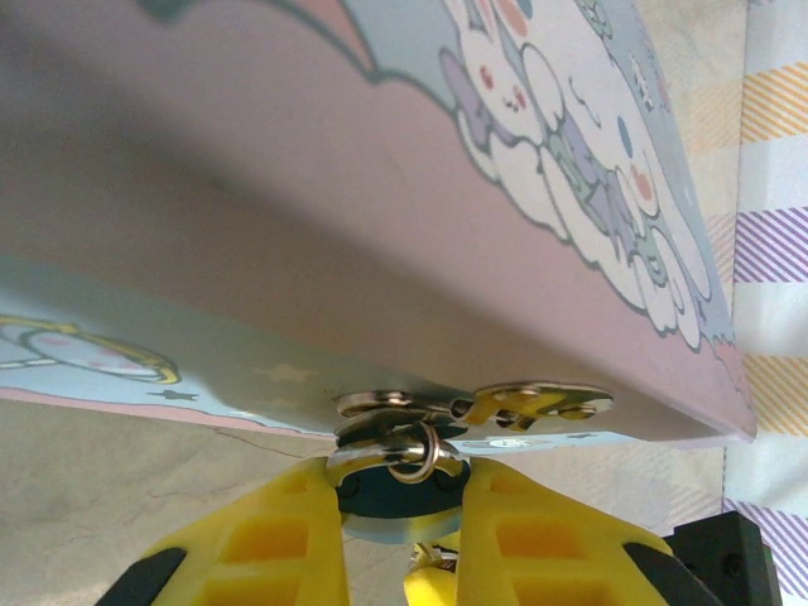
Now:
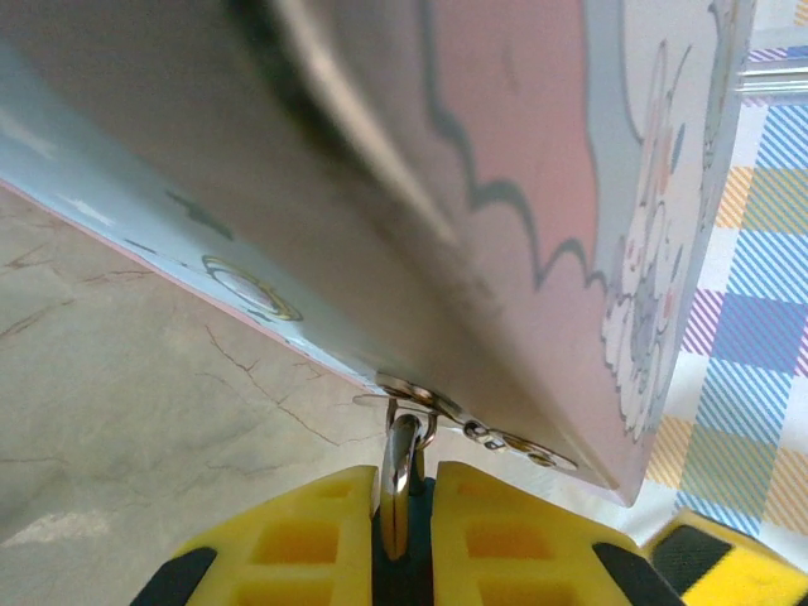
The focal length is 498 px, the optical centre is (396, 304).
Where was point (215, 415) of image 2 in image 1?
[146, 451]
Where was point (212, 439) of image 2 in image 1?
[149, 472]
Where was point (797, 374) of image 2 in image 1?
out of view
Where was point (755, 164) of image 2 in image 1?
out of view
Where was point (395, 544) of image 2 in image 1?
moved
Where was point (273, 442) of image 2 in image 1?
[220, 465]
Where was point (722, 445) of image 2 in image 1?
out of view
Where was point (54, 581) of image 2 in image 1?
out of view
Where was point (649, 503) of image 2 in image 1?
[789, 458]
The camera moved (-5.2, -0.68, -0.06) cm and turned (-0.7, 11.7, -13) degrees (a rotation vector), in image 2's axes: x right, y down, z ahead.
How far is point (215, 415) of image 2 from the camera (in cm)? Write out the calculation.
Same point in image 1: (146, 451)
Lens distortion: small
With the camera's turn undone = (146, 451) rotated by (0.7, -11.7, 13) degrees = (-28, 384)
Disparity in x = -28 - 215 = -243 px
Pixels from centre = -28 - 396 = -424 px
Depth = (focal length × move right - pixels from centre × move ahead) / disparity = (498 × (-5.2) - (-424) × (-0.06)) / (-243) = (-2589.6 - 25.44) / (-243) = -2615.04 / (-243) = 10.8 cm
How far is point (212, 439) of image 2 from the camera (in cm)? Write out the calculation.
Same point in image 1: (149, 472)
Lens distortion: small
With the camera's turn undone = (149, 472) rotated by (0.7, -11.7, 13) degrees = (-30, 408)
Disparity in x = -30 - 212 = -242 px
Pixels from centre = -30 - 396 = -426 px
Depth = (focal length × move right - pixels from centre × move ahead) / disparity = (498 × (-5.2) - (-426) × (-0.06)) / (-242) = (-2589.6 - 25.56) / (-242) = -2615.16 / (-242) = 10.8 cm
